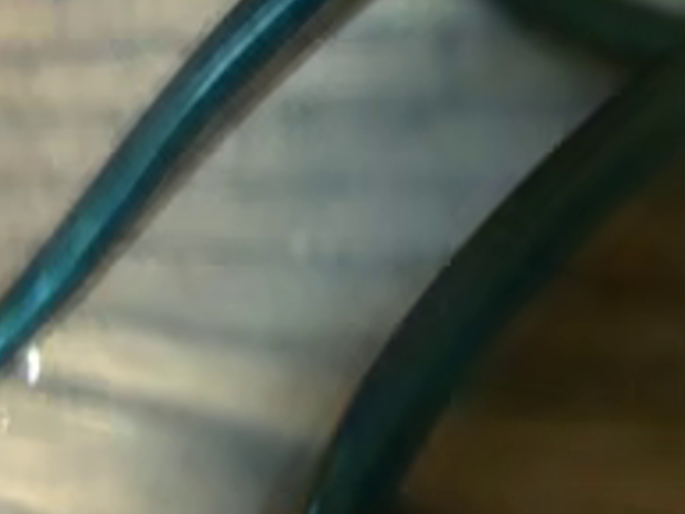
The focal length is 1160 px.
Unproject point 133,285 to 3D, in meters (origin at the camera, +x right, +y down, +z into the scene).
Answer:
(-0.018, 0.002, 0.101)

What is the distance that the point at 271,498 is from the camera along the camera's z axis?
99mm

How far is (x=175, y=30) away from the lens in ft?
0.321

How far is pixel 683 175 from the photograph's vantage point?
86 mm

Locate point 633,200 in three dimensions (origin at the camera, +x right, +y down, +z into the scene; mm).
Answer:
(22, -4, 87)

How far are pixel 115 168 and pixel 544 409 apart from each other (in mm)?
42

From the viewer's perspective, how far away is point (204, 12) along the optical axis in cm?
9.7

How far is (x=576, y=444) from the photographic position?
0.296 feet

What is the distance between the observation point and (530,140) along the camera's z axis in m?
0.089

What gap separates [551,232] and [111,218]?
0.039 meters

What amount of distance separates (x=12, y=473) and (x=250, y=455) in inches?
0.96

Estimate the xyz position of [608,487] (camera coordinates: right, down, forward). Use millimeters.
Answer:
(21, 18, 90)

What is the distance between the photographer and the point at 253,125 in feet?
0.316

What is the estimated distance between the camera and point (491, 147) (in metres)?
0.090

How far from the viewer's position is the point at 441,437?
9.4 centimetres
